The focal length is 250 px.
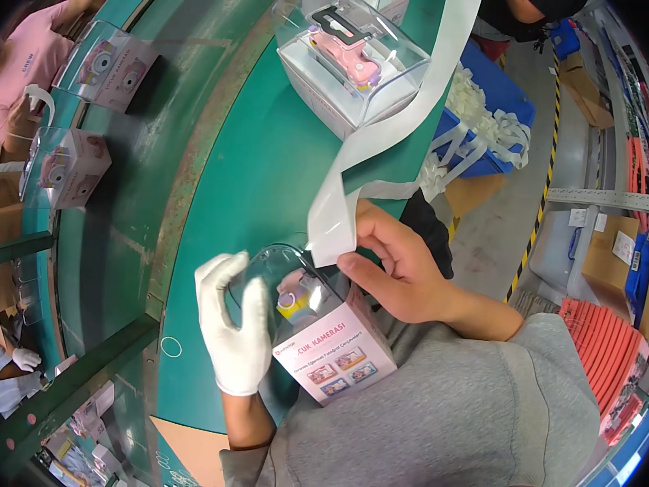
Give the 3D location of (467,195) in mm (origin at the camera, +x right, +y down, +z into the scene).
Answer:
(732, -251, 1114)

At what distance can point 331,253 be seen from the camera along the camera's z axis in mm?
196

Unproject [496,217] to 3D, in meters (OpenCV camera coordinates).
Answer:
(0.952, -0.152, 1.136)

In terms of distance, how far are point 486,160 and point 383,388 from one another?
88.1 centimetres

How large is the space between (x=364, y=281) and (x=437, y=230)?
0.322m

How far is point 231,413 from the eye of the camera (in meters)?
0.233

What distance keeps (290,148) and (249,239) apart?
14.7cm

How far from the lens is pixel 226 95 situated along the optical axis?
1.068 ft

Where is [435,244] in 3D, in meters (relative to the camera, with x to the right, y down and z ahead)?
(0.207, 0.001, 0.436)

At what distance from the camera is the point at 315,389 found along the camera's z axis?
23.5 cm

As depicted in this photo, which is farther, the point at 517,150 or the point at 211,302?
the point at 517,150

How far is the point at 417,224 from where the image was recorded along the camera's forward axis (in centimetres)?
43.3

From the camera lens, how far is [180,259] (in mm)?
364

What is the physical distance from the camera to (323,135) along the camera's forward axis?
337 mm

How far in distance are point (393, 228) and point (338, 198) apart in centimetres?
4.9

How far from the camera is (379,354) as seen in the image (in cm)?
22.6

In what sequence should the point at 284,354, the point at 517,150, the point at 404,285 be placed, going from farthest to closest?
the point at 517,150 → the point at 284,354 → the point at 404,285

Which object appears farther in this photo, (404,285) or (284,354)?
(284,354)

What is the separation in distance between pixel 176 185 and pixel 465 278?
133.0 centimetres

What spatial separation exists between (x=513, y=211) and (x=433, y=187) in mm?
622

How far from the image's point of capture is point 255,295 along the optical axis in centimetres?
21.5

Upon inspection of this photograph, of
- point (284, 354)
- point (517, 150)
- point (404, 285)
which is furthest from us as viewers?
point (517, 150)
